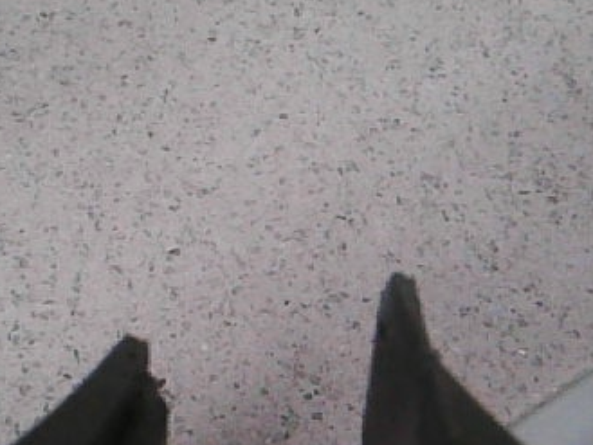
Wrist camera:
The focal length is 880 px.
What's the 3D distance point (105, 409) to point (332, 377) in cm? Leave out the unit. 17.4
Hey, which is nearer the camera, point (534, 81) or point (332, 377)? point (332, 377)
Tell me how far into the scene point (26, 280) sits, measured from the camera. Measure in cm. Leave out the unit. 27.2
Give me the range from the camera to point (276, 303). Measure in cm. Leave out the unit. 27.2
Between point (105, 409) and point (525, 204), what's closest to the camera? point (105, 409)
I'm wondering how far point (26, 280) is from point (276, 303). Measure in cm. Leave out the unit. 7.7
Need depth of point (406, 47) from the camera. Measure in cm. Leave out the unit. 31.5
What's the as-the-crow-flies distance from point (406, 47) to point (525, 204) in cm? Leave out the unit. 7.1
